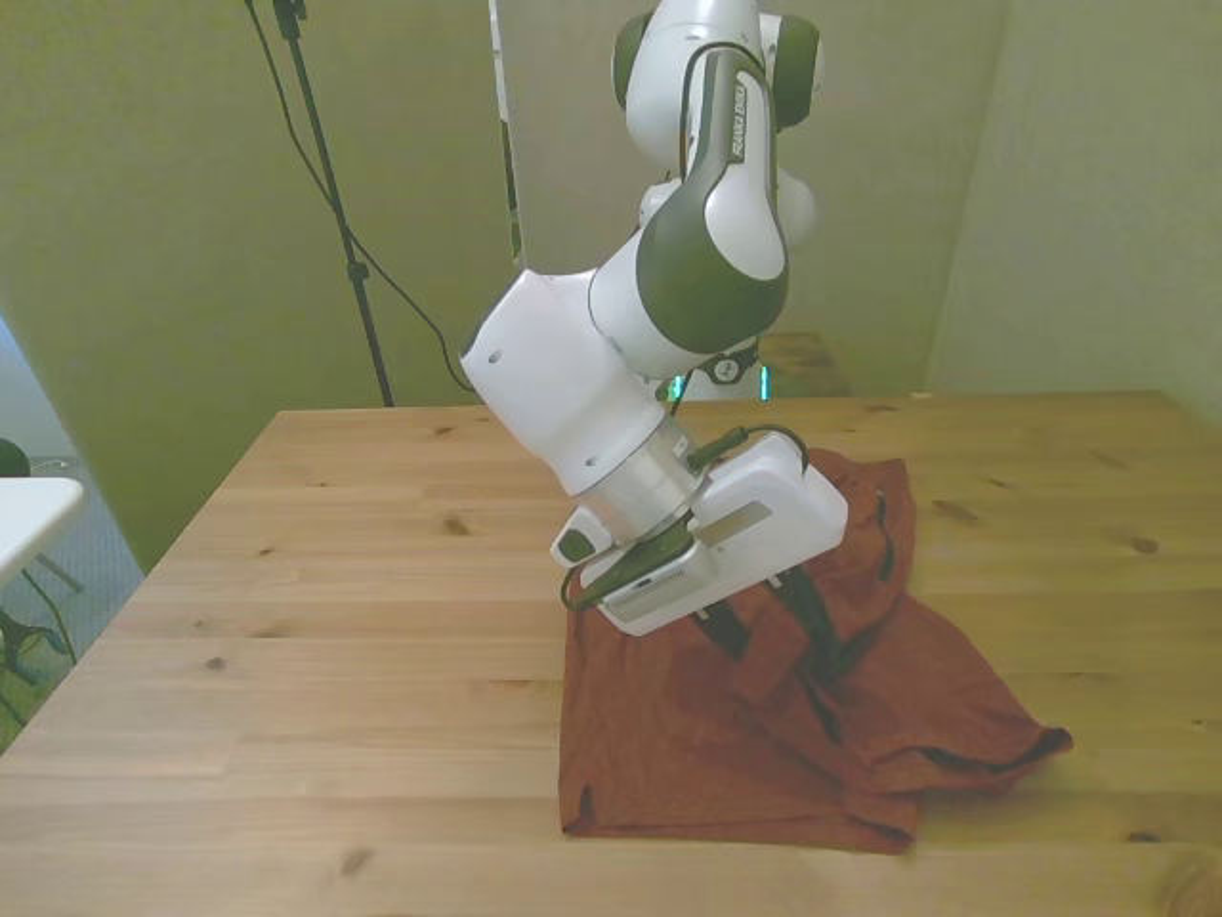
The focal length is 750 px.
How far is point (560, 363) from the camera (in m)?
0.457
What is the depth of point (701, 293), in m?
0.439
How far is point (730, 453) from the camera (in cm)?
47.9
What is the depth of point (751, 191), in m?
0.478
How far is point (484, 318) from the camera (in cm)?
46.7
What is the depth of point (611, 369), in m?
0.473
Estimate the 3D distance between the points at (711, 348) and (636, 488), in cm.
9.9
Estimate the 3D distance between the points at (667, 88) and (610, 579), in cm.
36.2
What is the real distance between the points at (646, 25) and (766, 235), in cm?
27.2
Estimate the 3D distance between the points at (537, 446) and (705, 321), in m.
0.130
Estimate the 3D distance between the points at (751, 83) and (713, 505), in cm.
31.7
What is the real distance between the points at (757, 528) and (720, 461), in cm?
4.8
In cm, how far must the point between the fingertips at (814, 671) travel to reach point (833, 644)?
4.3
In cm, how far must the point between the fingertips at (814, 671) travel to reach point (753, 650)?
4.6
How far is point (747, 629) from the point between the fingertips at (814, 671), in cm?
5.6
